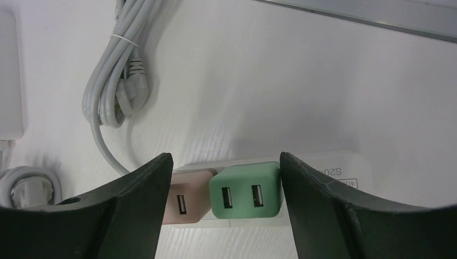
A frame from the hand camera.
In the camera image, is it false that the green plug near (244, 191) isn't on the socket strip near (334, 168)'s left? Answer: Yes.
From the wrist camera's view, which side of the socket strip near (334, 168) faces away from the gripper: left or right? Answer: Right.
